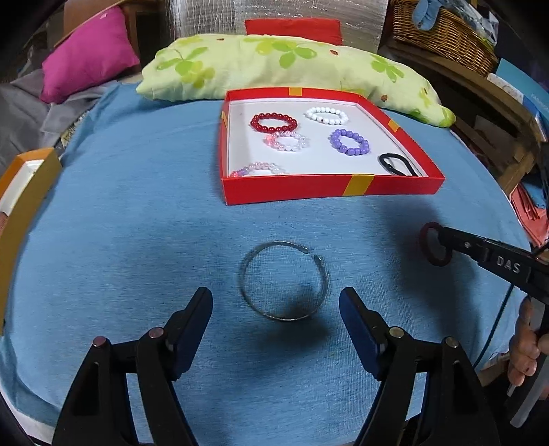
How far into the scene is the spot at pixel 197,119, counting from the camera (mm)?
293 mm.
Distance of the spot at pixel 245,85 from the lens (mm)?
321 mm.
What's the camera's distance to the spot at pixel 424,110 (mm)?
354 mm.
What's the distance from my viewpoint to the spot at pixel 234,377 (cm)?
11.6 cm.
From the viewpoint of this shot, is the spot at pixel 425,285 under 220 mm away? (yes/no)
Yes.
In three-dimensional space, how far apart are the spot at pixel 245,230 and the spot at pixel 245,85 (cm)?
31.6 cm.
